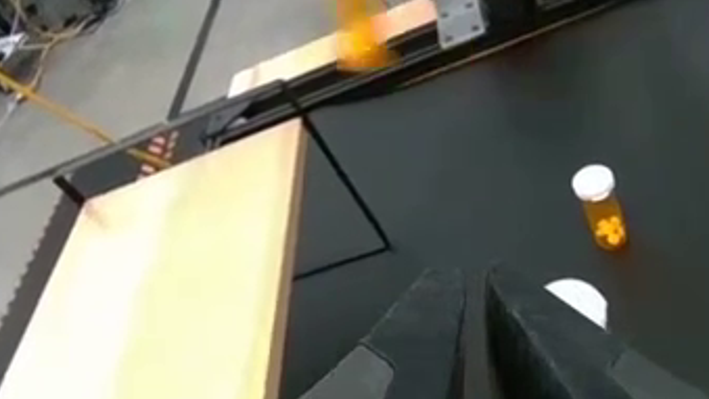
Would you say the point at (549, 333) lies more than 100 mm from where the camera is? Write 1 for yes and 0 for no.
0
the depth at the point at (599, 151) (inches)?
Around 21.0 in.
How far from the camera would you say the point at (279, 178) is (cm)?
44.9 cm, roughly.
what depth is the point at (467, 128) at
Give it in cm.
Its depth is about 63.1 cm.
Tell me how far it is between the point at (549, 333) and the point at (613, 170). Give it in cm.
It's about 47.5 cm.
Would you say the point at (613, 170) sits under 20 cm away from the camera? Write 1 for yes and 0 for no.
0
